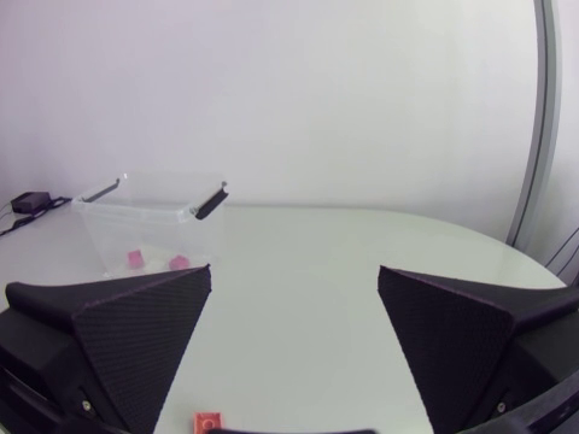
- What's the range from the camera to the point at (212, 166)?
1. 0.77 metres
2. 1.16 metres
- 1
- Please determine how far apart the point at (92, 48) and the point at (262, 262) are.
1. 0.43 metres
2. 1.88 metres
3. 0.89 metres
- 3
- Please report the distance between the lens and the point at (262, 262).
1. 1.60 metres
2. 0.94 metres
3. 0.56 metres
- 3
